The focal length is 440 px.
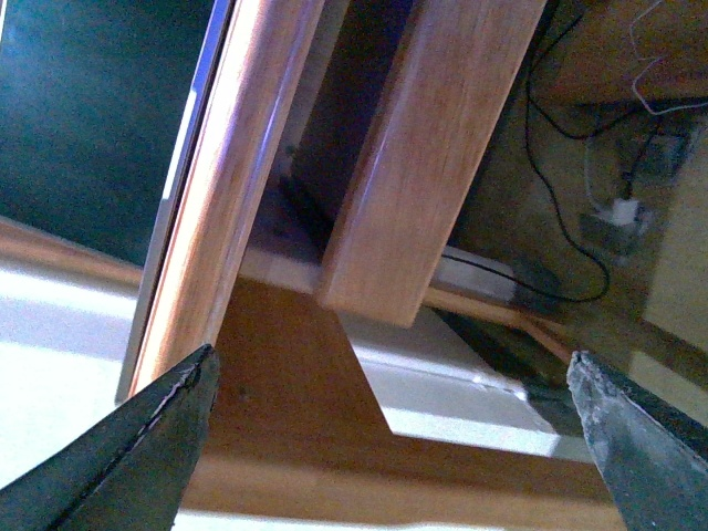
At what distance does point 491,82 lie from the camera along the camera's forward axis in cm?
17.1

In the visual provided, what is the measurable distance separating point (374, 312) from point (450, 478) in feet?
0.47

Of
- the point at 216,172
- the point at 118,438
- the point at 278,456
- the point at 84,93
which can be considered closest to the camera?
the point at 118,438

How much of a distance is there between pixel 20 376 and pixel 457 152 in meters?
0.46

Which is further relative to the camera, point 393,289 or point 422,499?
point 422,499

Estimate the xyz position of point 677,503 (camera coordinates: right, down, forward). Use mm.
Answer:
(53, 38, 72)

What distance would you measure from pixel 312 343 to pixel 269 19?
262 millimetres

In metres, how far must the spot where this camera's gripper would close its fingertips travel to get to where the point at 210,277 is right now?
0.09

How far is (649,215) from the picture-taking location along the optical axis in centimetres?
72.7

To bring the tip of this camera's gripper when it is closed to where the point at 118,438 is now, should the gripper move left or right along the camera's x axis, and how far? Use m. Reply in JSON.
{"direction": "left", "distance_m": 0.046}

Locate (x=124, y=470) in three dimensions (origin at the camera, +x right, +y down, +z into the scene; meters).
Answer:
(-0.035, 0.030, 0.066)

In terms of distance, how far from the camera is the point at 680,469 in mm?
71

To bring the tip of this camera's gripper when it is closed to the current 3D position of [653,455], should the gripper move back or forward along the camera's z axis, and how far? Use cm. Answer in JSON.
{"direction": "back", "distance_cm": 2.5}

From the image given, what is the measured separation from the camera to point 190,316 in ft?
0.54

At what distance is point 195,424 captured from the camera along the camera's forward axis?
0.289 feet

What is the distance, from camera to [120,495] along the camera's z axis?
6.6cm

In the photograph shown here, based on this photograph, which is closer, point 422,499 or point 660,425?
point 660,425

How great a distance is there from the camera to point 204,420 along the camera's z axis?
93 millimetres

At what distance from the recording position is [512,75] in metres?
0.17

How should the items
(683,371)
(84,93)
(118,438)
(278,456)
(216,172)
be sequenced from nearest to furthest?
(118,438)
(216,172)
(278,456)
(84,93)
(683,371)

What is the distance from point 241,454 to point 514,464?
195 millimetres

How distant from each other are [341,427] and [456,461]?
0.263ft

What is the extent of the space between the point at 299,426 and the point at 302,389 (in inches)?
1.50

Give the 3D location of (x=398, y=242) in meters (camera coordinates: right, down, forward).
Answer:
(0.019, -0.012, 0.186)

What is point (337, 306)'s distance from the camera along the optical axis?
0.19 meters

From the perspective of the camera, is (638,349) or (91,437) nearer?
(91,437)

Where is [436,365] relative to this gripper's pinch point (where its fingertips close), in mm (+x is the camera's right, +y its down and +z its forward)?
(131, 137, 647)
